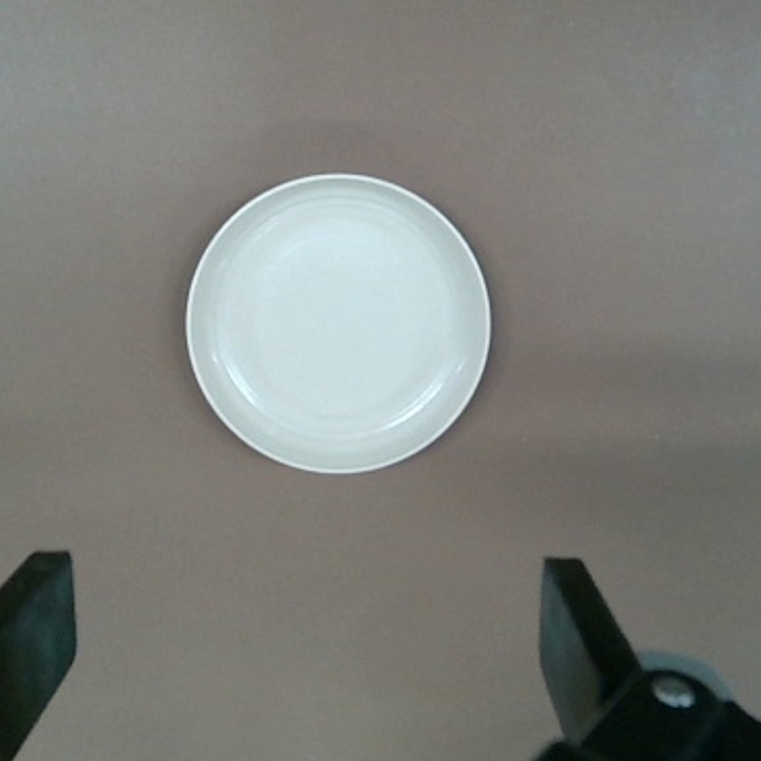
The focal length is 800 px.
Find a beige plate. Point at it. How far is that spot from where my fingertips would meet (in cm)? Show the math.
Where the fingertips would meet: at (314, 574), depth ≈ 16.4 cm
Beige plate: at (338, 323), depth ≈ 53.8 cm
Ahead = object depth − fingertip depth = 53.8 − 16.4 = 37.4 cm
Right of the fingertips ≈ -0.9 cm
Down from the fingertips ≈ -3.4 cm
Distance = √(ahead² + right² + down²) = √(37.4² + (-0.9)² + (-3.4)²) = 37.6 cm
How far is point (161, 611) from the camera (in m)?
0.569
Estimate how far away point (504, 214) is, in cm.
53.5
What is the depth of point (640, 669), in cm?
11.4
